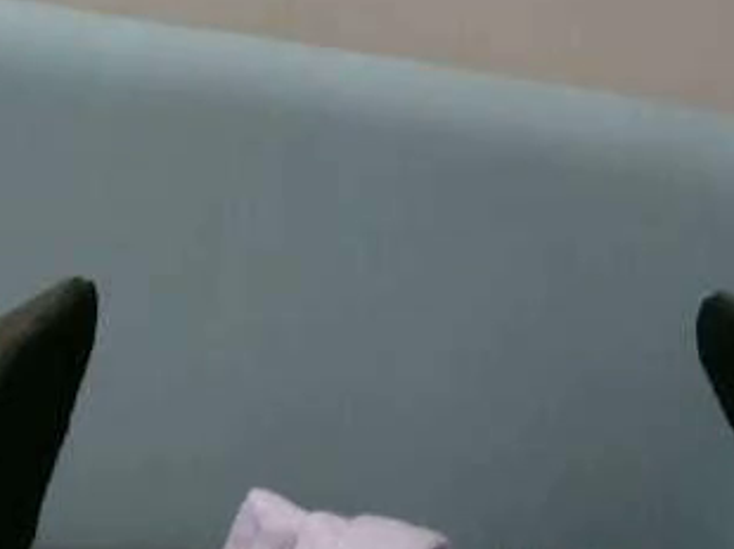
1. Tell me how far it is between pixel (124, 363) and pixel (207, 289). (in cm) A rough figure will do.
Looks like 9 cm.
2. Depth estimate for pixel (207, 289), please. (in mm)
Roughly 698 mm.
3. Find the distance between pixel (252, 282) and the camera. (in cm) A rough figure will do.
Looks like 70 cm.
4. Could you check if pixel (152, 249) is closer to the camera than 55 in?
Yes.
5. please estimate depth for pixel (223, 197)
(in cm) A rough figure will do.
It's roughly 69 cm from the lens.
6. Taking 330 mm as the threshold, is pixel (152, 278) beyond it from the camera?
Yes.
